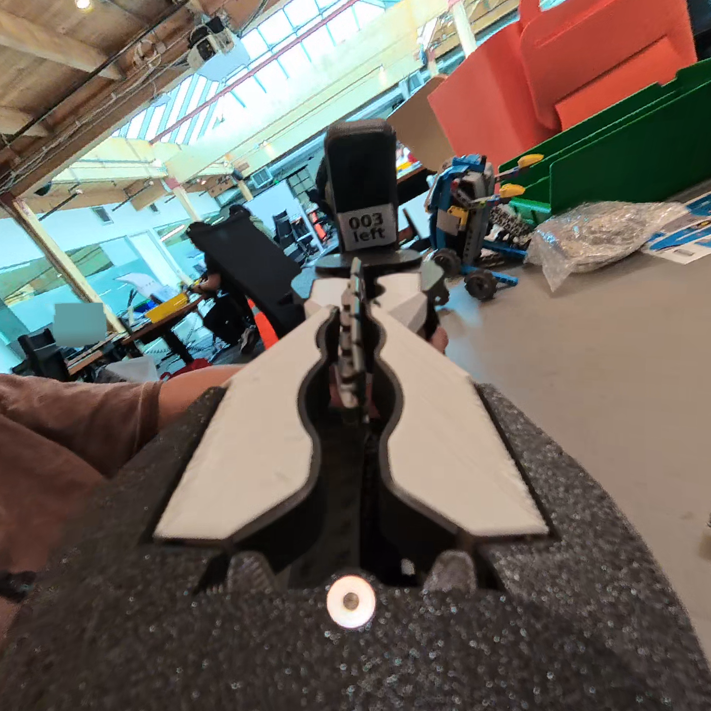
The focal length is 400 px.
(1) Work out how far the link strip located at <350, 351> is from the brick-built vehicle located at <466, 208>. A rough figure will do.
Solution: around 39 centimeters
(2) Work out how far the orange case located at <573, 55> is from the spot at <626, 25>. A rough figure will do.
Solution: around 8 centimeters
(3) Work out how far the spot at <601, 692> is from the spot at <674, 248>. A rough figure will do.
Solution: around 45 centimeters
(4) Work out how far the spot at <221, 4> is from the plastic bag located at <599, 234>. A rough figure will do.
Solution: around 545 centimeters
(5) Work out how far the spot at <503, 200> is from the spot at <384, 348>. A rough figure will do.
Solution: around 38 centimeters
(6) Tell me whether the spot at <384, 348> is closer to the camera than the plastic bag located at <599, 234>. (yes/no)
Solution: yes
